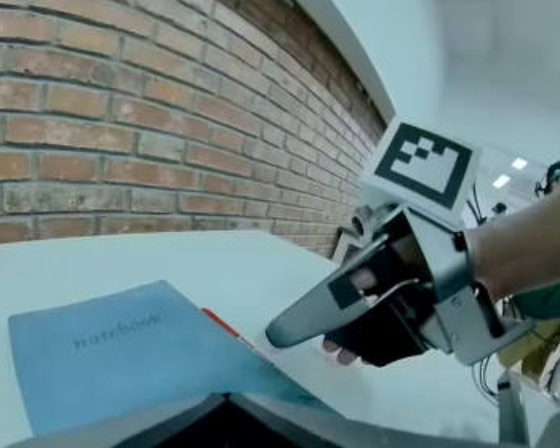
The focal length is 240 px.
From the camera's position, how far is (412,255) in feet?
0.490

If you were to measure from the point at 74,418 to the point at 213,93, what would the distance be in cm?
64.5

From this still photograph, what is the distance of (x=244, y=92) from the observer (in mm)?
631

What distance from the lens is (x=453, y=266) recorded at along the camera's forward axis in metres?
0.126

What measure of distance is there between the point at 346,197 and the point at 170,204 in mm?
1092

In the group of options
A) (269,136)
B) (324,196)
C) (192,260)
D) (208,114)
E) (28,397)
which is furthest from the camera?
(324,196)

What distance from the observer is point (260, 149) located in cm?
74.3

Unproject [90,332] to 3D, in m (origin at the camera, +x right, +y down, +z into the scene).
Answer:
(-0.137, 0.075, 0.130)

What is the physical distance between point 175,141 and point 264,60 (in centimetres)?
37.0

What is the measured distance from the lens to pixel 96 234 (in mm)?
409

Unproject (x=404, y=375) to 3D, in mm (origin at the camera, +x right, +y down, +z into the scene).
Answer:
(138, 151, 218)

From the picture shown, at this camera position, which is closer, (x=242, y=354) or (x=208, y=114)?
(x=242, y=354)

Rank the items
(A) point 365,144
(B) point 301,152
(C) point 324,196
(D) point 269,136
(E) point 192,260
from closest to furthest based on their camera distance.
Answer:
(E) point 192,260
(D) point 269,136
(B) point 301,152
(C) point 324,196
(A) point 365,144

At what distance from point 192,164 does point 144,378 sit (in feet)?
1.740

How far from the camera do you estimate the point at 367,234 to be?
0.202m

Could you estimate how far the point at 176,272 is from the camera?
0.928ft

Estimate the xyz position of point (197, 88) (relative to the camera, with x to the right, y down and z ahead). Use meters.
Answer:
(-0.175, -0.319, 0.519)

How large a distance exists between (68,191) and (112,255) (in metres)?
0.209

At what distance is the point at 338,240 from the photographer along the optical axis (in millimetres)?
1545

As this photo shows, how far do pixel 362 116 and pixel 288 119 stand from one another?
658 mm

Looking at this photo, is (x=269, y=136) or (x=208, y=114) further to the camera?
(x=269, y=136)

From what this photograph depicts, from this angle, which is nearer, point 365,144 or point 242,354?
point 242,354

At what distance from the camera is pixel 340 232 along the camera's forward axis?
1.517 meters
